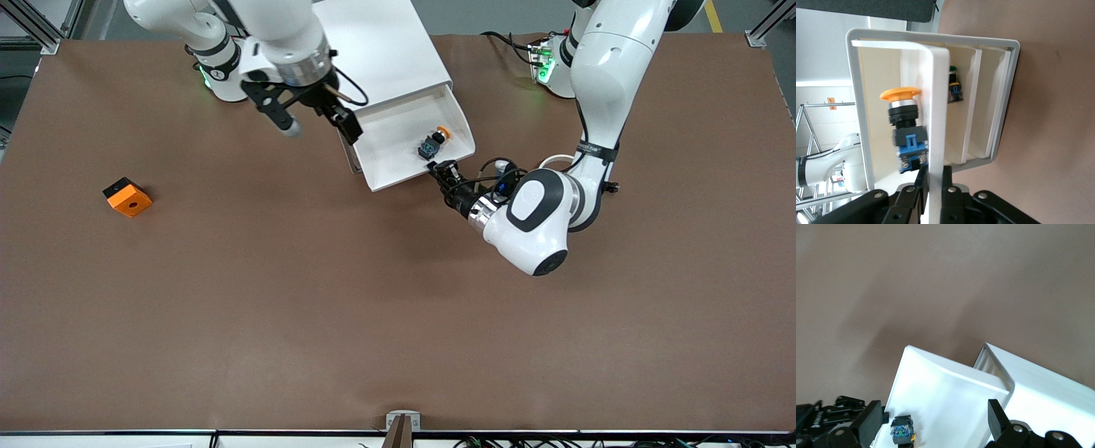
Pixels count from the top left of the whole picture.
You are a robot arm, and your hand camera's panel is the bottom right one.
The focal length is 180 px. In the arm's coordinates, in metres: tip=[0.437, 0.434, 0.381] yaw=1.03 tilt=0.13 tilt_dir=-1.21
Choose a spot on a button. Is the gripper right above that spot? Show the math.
Button: pixel (902, 431)
Where the gripper would land: (951, 329)
Offset right in the picture ≈ -0.079 m
Offset up in the picture ≈ -0.141 m
Picture right, in the arm's axes = (cos(yaw), sin(yaw)) = (cos(1.03), sin(1.03)) = (0.515, 0.857)
Picture up, in the arm's axes = (-sin(yaw), cos(yaw)) = (-0.857, 0.515)
Move = offset right × picture right + offset up × picture up = -0.079 × (0.515, 0.857) + (-0.141) × (-0.857, 0.515) = (0.080, -0.140) m
Target = tip + move = (0.437, 0.434) + (0.080, -0.140) = (0.517, 0.294) m
Distance to move = √(0.080² + (-0.140)²) = 0.161 m
Lined up (within 0.02 m)? 0.161 ≥ 0.02, so no
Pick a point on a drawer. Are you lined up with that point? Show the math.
Drawer: pixel (946, 387)
Where the gripper would land: (951, 329)
Offset right in the picture ≈ -0.001 m
Offset up in the picture ≈ -0.062 m
Picture right, in the arm's axes = (cos(yaw), sin(yaw)) = (cos(1.03), sin(1.03)) = (0.515, 0.857)
Picture up, in the arm's axes = (-sin(yaw), cos(yaw)) = (-0.857, 0.515)
Move = offset right × picture right + offset up × picture up = -0.001 × (0.515, 0.857) + (-0.062) × (-0.857, 0.515) = (0.053, -0.033) m
Target = tip + move = (0.437, 0.434) + (0.053, -0.033) = (0.490, 0.401) m
Distance to move = √(0.053² + (-0.033)²) = 0.062 m
Lined up (within 0.02 m)? 0.062 ≥ 0.02, so no
